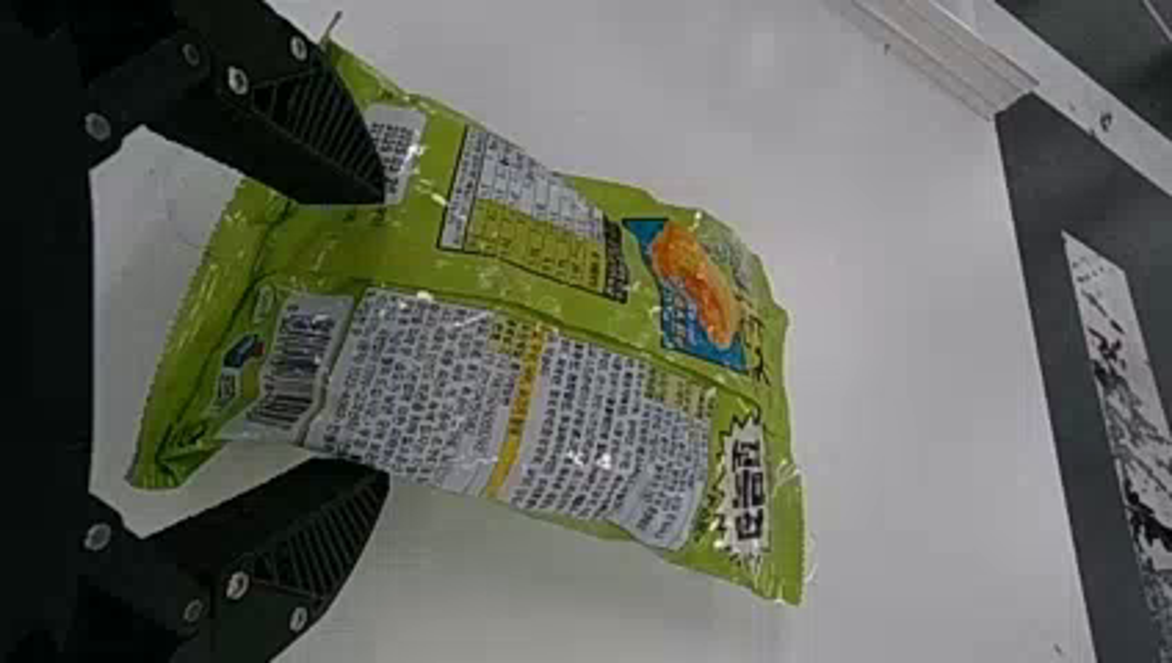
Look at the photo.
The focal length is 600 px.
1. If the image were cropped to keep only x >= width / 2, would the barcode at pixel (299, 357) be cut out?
yes
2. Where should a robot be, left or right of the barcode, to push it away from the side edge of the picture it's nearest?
left
